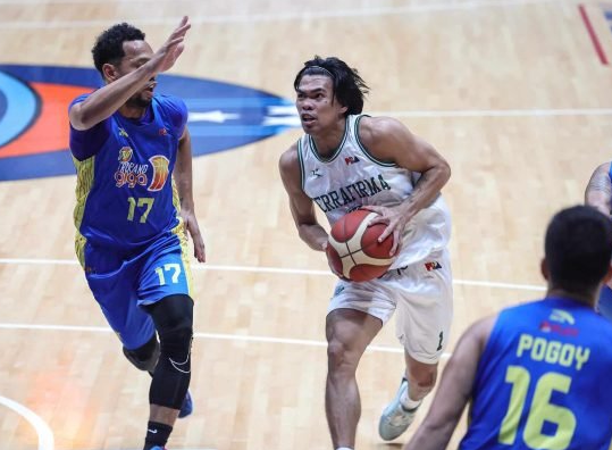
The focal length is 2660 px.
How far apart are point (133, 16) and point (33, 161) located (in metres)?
7.06

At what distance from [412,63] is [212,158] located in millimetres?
4433

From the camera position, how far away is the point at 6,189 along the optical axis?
20.6 metres

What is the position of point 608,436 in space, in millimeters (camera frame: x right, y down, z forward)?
(868, 609, 7666)

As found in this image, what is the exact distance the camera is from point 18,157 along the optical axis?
21.8m

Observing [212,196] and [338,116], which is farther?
[212,196]

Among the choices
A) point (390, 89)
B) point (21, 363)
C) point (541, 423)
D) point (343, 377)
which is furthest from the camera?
point (390, 89)

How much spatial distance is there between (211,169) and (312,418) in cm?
721

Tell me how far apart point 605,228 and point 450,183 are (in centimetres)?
1245

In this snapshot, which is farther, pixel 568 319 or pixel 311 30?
pixel 311 30

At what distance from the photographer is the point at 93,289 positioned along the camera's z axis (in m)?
12.8

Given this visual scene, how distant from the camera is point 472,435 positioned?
778cm

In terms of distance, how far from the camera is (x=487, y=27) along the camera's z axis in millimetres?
27273

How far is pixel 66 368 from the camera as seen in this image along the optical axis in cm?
1525

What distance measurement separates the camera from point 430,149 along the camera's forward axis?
12226 millimetres

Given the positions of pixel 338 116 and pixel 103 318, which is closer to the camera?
pixel 338 116

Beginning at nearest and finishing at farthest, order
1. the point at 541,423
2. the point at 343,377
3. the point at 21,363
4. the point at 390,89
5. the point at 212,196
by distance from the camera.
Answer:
the point at 541,423, the point at 343,377, the point at 21,363, the point at 212,196, the point at 390,89

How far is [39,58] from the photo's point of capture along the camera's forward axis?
85.9ft

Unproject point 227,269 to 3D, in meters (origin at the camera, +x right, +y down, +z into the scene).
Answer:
(-0.52, 0.30, 17.81)

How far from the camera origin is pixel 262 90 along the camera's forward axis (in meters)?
24.3

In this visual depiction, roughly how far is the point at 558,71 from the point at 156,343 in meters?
11.9

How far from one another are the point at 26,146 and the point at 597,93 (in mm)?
5139

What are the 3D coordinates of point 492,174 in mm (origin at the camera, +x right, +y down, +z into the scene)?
(1433, -389, 20501)
